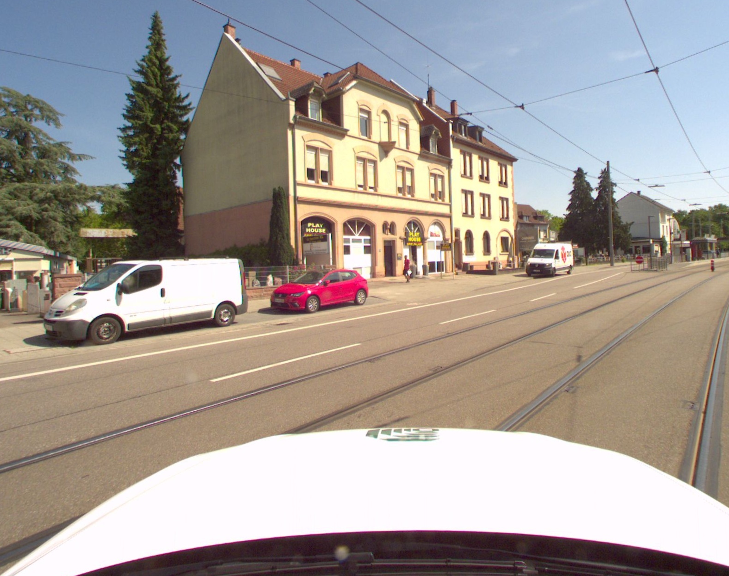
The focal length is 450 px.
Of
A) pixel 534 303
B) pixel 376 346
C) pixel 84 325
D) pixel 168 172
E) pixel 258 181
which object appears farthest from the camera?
pixel 168 172

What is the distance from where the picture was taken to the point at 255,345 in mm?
9753

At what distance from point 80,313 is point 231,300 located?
382 centimetres

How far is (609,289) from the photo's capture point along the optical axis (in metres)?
19.3

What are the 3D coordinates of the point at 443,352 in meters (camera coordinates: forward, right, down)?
(7.56, 1.35, 1.07)

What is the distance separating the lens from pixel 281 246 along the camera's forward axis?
23.4 meters

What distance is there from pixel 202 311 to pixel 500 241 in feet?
115

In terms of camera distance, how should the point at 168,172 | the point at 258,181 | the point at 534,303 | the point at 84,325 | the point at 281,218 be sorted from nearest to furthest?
the point at 84,325 → the point at 534,303 → the point at 281,218 → the point at 258,181 → the point at 168,172

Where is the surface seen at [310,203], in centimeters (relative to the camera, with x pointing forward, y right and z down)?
(2532, -299, -473)

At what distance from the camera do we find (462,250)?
122 ft

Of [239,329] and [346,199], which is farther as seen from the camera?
[346,199]

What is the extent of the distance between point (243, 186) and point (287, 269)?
7091mm

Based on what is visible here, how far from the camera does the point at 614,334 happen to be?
330 inches

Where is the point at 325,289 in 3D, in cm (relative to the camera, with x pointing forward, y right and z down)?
(1635, -135, 2)

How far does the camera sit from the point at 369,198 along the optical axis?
28868 mm

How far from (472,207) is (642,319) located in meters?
29.6

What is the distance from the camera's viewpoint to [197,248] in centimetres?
3165

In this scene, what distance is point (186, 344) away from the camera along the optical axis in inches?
422

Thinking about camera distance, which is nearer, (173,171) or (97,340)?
(97,340)

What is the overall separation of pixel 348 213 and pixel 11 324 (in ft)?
55.7

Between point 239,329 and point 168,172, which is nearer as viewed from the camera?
point 239,329

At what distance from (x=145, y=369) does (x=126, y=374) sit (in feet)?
1.40

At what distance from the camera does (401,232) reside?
31.3 meters
